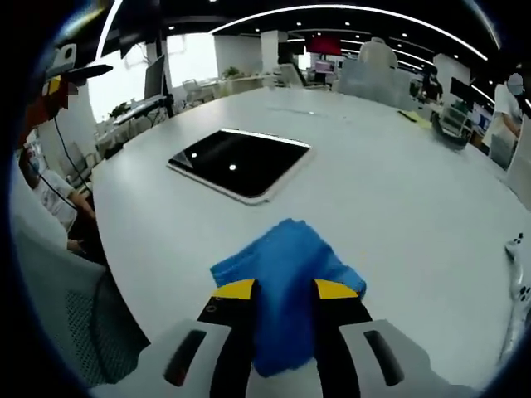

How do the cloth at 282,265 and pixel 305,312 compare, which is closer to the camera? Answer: Comparing the cloth at 282,265 and pixel 305,312, the smaller distance from the camera belongs to pixel 305,312.
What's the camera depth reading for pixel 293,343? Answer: Seen from the camera, pixel 293,343 lies at a depth of 81 millimeters.
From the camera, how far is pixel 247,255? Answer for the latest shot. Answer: Seen from the camera, pixel 247,255 lies at a depth of 135 millimeters.
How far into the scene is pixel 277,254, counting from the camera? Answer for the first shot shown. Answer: The distance between the lens and pixel 277,254 is 129 millimeters.
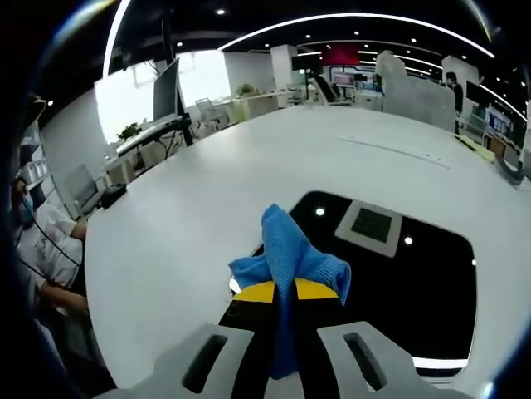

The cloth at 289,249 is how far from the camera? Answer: The estimated depth of the cloth at 289,249 from the camera is 121 millimeters.
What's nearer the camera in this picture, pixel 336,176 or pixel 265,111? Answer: Out of pixel 336,176 and pixel 265,111, closest to the camera is pixel 336,176.
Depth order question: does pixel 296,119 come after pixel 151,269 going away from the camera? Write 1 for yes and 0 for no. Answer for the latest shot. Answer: 1
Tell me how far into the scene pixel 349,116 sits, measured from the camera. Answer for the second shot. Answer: The estimated depth of pixel 349,116 from the camera is 602 millimeters.
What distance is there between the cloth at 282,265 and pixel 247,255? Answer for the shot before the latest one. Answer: The cloth at 282,265 and pixel 247,255 sit about 31 millimeters from each other.
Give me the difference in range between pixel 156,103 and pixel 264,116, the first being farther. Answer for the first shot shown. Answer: Measured from the camera, pixel 156,103 sits behind pixel 264,116 by 111 millimeters.
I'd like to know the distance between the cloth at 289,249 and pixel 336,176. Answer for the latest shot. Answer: The distance from the cloth at 289,249 to pixel 336,176 is 171 millimeters.
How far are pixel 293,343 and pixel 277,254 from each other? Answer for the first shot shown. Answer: Between pixel 293,343 and pixel 277,254, the distance is 67 millimeters.
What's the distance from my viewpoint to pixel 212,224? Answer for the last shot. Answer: The distance from the camera to pixel 212,224 is 205 millimeters.
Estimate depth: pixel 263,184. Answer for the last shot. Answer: The photo places pixel 263,184 at a depth of 259 millimeters.
